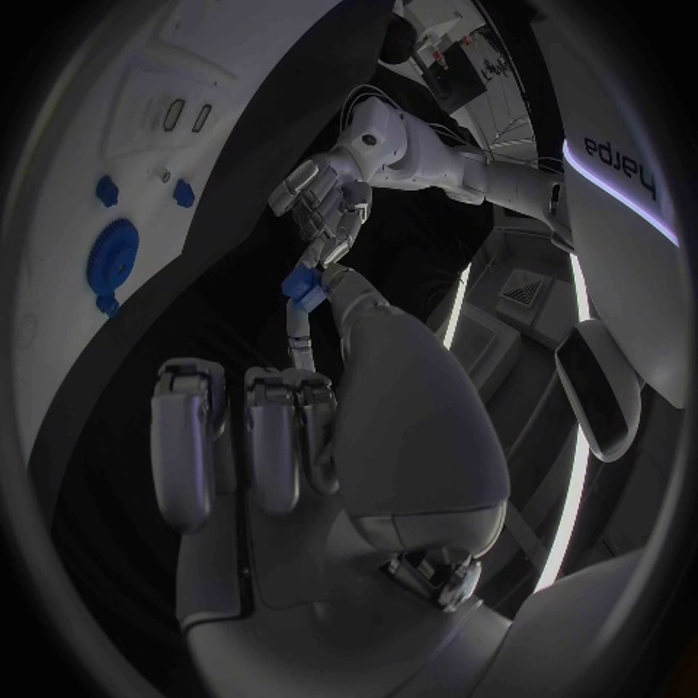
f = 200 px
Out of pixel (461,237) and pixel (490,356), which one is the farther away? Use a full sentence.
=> Between pixel (461,237) and pixel (490,356), the one lying at greater depth is pixel (490,356).
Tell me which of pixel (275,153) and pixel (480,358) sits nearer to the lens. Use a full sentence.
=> Of pixel (480,358) and pixel (275,153), the one nearer the lens is pixel (275,153).
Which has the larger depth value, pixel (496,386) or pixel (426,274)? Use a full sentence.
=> As for pixel (496,386) and pixel (426,274), the farther away is pixel (496,386).
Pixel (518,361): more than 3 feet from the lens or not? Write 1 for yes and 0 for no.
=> 1
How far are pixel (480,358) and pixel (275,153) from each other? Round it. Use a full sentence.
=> The Euclidean distance from pixel (480,358) to pixel (275,153) measures 9 feet.
